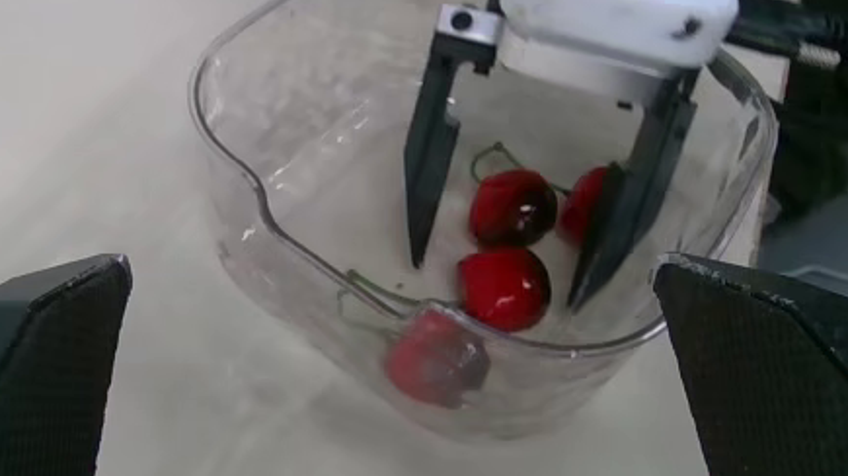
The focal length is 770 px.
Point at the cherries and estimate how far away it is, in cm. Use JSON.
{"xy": [505, 281], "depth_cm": 24.7}
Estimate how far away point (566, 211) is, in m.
0.284
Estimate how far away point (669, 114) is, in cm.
21.1
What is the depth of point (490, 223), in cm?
27.3
